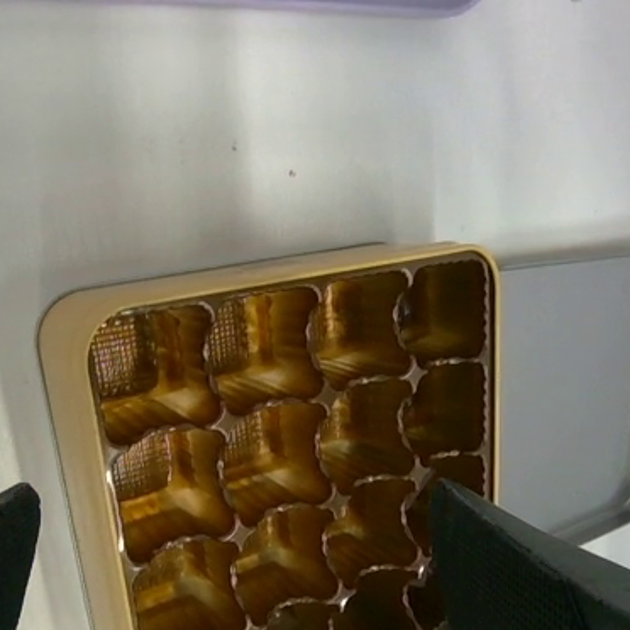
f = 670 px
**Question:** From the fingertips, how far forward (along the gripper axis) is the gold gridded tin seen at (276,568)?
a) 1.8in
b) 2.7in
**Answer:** a

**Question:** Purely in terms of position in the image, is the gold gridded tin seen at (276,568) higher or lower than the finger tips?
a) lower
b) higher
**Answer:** a

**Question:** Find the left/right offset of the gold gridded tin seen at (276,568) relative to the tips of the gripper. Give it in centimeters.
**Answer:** 1.9cm right

